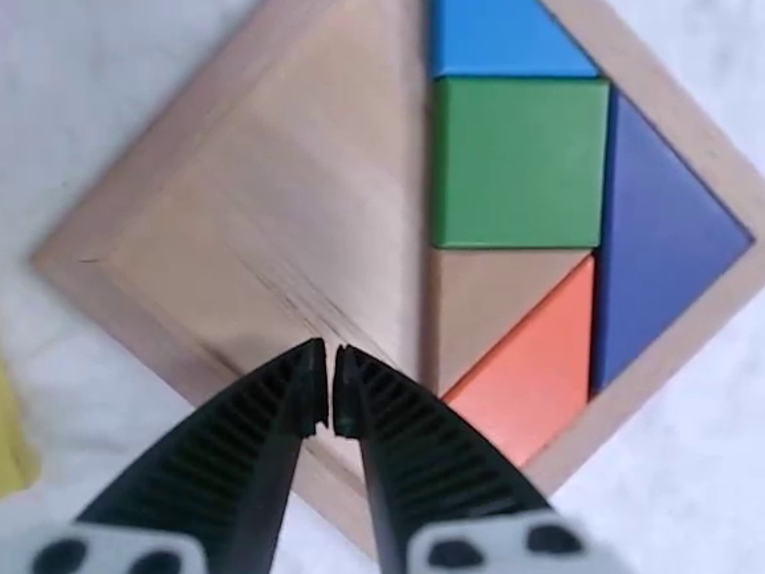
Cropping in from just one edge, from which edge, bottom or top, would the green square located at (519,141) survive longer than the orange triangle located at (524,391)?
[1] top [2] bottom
[2]
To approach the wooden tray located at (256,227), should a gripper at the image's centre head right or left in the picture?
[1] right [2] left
[2]
